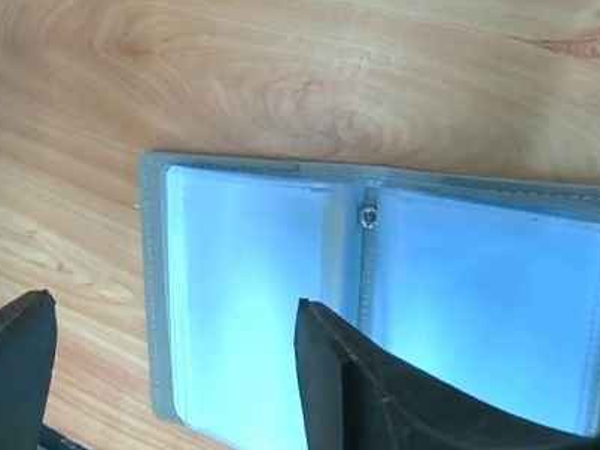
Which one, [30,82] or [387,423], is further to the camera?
[30,82]

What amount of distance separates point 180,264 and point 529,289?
10.9 centimetres

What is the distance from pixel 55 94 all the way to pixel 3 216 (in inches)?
2.40

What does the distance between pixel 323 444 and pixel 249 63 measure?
0.123m

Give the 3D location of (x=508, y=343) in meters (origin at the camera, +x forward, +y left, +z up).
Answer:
(0.170, -0.051, -0.030)

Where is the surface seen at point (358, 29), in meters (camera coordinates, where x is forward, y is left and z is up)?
(0.185, -0.016, 0.055)

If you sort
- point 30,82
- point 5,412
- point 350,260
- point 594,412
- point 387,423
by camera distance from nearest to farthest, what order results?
1. point 387,423
2. point 5,412
3. point 594,412
4. point 350,260
5. point 30,82

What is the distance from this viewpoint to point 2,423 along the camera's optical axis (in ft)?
0.337

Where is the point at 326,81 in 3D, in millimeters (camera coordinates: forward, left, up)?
(192, -7, 42)

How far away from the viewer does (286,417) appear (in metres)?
0.213

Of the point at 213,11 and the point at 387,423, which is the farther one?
the point at 213,11

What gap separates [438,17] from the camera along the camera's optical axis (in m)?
0.178

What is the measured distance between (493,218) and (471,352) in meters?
0.038

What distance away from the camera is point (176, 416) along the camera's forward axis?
0.244 metres

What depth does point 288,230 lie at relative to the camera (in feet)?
0.641

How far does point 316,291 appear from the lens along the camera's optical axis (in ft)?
0.654

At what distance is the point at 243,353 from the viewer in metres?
0.212

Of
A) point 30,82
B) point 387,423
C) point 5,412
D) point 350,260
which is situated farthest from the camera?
point 30,82

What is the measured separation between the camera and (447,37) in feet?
0.586

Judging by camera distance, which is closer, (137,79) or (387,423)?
(387,423)

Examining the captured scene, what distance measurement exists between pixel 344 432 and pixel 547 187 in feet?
0.346

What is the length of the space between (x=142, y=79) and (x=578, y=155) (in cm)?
13.3

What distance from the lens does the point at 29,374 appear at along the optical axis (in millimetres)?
120
